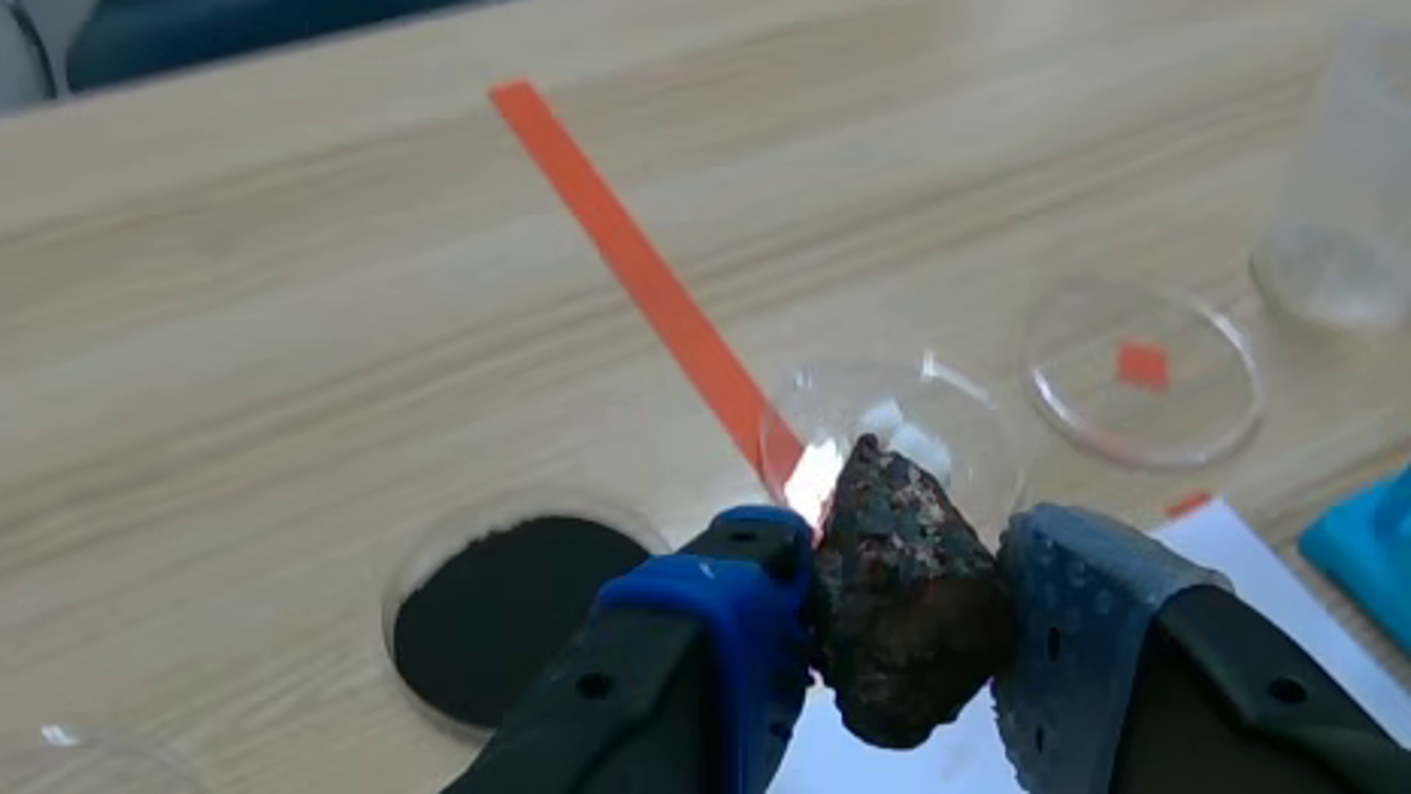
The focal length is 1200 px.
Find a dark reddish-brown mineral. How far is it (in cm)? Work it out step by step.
Location: (918, 616)
Opposite edges: (819, 592), (1006, 592)
Apparent size = 1006 - 819 = 187 px
Real size ≈ 2.1 cm
Depth = focal length · real size / apparent size = 1200 · 2.1 / 187 = 13.5 cm
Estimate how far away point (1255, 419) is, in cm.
43.2
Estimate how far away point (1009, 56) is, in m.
0.559
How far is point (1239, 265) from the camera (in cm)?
48.3
